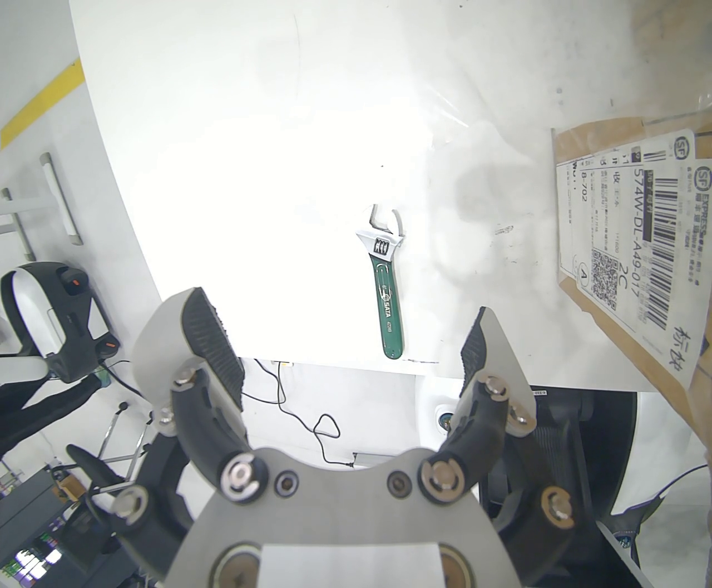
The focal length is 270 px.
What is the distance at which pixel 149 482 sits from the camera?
0.227 ft

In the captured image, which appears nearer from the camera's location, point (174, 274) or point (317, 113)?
point (317, 113)

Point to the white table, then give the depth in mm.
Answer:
(250, 167), 254 mm

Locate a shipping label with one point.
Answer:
[623, 244]

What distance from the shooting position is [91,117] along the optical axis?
3.417 ft

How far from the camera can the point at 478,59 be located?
171mm

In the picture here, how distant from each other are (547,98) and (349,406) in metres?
1.190

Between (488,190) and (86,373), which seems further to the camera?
(86,373)

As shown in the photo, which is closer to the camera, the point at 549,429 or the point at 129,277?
the point at 549,429

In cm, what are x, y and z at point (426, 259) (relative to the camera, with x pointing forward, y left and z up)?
(23.5, -7.1, 3.4)

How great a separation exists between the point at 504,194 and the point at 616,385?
0.200 metres

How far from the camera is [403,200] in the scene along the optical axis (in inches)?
8.76

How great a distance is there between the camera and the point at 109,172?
112.5cm

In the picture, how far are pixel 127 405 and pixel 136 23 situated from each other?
246.3 cm

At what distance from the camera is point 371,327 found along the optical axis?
280 millimetres

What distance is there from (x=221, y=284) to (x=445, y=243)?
0.857 ft

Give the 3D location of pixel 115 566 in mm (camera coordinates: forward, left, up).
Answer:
(2754, 2776, -3239)

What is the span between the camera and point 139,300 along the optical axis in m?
1.388

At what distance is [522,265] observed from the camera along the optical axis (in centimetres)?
21.2

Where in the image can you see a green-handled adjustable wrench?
(384, 289)
